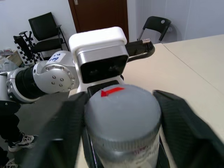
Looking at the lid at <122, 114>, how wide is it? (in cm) 4.4 cm
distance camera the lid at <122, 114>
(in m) Around 0.077 m.
